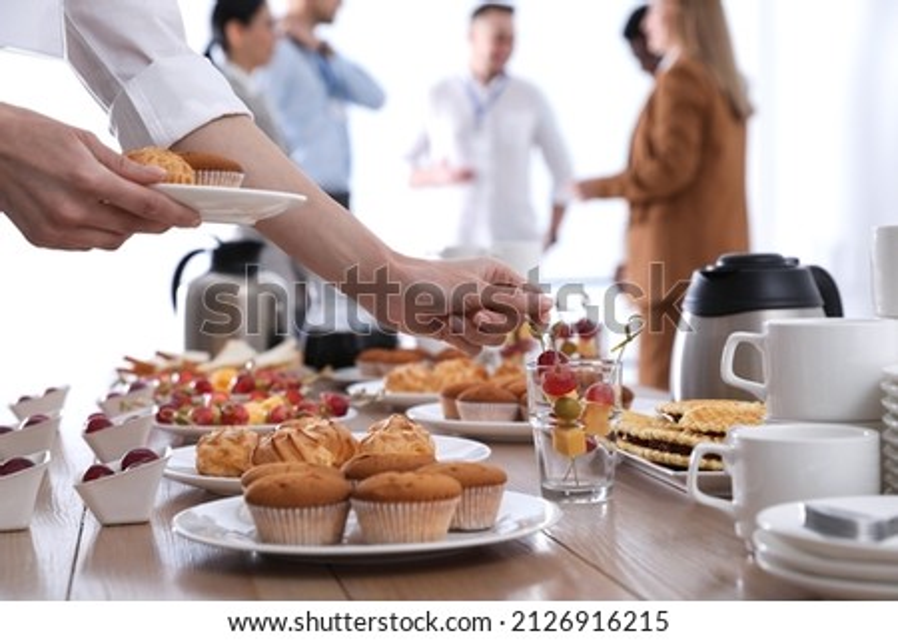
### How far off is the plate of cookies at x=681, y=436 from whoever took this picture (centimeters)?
Approx. 163.6 centimeters

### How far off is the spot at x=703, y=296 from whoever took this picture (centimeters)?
Approx. 200.5 centimeters

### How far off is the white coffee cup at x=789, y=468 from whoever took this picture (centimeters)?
Approx. 137.1 centimeters

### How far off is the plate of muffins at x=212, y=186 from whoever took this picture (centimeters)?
Approx. 162.7 centimeters

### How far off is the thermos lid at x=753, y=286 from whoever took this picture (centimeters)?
Approx. 195.3 centimeters

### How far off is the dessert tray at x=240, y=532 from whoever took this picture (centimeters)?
Approx. 144.3 centimeters

